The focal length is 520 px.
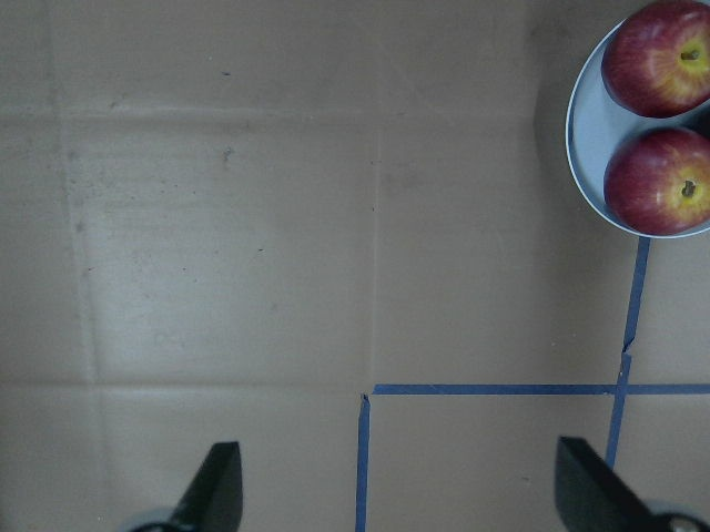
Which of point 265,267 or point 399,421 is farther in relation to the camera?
point 399,421

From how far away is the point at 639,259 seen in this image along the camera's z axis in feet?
1.467

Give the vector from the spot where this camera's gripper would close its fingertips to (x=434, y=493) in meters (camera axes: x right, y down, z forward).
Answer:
(0.064, 0.163, 0.342)

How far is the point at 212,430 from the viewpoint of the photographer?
0.477 metres

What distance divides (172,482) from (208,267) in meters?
0.217

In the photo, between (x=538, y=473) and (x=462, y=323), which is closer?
(x=462, y=323)

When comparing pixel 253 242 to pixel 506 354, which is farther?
pixel 506 354

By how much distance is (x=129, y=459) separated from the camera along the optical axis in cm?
48.2

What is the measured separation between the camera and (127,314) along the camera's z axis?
1.463ft

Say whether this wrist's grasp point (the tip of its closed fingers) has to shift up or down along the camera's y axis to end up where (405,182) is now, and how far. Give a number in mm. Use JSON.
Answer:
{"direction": "up", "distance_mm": 128}

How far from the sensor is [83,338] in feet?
1.477

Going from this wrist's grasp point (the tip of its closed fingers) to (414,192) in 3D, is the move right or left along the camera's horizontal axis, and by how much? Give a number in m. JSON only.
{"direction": "right", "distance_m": 0.036}

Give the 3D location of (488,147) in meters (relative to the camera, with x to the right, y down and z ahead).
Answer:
(0.108, -0.098, 0.420)

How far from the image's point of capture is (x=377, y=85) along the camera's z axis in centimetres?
40.6

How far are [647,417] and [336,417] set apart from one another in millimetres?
294

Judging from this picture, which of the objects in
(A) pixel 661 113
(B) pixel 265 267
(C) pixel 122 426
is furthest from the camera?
(C) pixel 122 426

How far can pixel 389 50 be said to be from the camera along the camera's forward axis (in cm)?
40.0

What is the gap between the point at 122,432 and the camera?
0.475m

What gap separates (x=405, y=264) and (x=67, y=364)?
0.312 m

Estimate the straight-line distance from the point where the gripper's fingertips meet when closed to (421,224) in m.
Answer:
0.292

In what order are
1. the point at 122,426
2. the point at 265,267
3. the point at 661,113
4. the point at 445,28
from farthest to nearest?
the point at 122,426
the point at 265,267
the point at 445,28
the point at 661,113

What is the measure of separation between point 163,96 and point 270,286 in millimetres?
174

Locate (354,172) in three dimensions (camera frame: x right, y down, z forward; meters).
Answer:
(-0.002, -0.078, 0.422)

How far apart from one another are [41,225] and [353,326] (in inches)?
10.79

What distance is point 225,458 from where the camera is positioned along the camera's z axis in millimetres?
133

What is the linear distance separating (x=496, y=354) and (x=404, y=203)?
162 millimetres

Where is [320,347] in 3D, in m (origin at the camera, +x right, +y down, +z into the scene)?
(-0.032, 0.071, 0.459)
